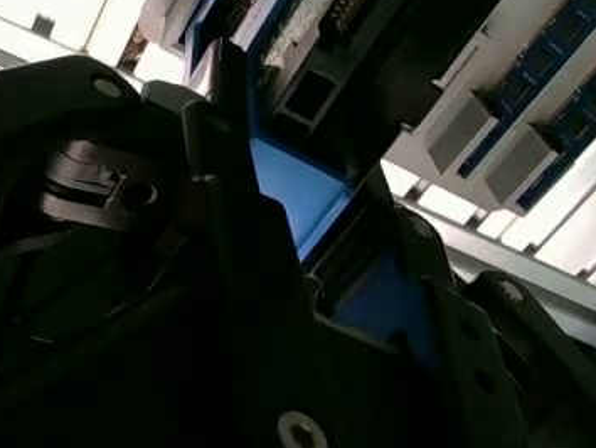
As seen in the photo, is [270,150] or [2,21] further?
[2,21]

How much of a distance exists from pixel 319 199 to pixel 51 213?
0.052 m

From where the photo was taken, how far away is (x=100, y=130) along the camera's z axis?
0.100 meters

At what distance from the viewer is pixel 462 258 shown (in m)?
0.380

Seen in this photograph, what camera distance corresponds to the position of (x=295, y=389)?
72 millimetres

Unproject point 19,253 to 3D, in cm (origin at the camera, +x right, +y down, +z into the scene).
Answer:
(-4.2, 0.5, 9.8)

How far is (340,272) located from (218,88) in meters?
0.043

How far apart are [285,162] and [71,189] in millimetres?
42

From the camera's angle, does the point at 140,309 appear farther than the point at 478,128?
No

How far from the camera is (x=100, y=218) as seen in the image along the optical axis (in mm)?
105

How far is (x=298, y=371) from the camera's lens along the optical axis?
0.074 metres

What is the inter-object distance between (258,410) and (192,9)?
207mm

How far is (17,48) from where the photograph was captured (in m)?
0.279

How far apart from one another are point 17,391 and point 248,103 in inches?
3.22

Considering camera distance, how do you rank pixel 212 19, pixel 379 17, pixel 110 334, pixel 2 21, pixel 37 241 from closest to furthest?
pixel 110 334 < pixel 37 241 < pixel 379 17 < pixel 212 19 < pixel 2 21

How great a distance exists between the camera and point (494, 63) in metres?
0.304

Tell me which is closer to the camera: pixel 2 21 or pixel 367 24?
pixel 367 24

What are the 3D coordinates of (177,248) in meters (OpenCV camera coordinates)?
(-0.018, 0.004, 0.098)

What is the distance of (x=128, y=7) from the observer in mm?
275

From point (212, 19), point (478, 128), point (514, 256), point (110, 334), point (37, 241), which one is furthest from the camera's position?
point (514, 256)

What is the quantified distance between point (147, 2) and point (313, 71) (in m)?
0.175

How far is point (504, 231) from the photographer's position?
14.67 inches

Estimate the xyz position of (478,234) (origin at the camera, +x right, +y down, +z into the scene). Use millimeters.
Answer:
(97, 5, 372)
